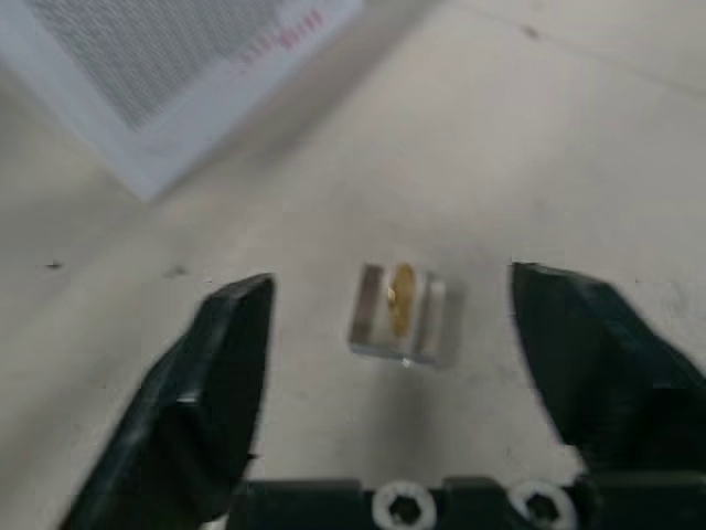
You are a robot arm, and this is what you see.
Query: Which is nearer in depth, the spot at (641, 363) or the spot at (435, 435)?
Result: The spot at (641, 363)
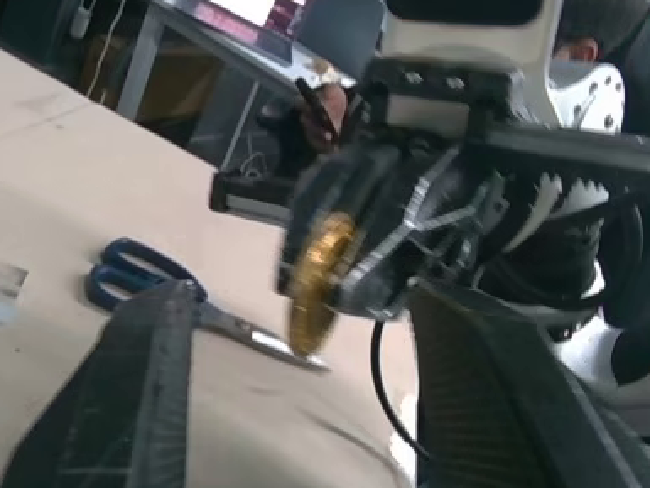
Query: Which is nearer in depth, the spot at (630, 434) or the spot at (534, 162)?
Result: The spot at (630, 434)
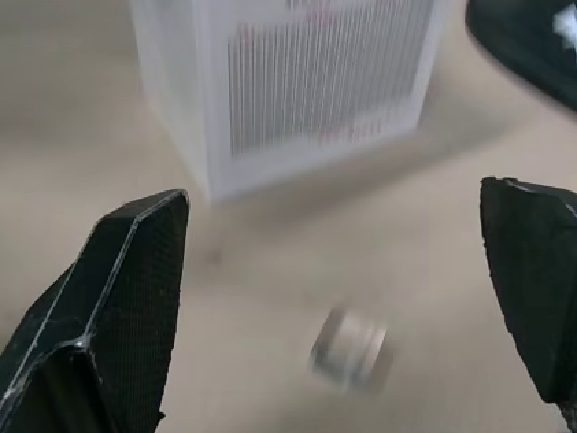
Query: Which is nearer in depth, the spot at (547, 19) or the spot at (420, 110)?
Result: The spot at (420, 110)
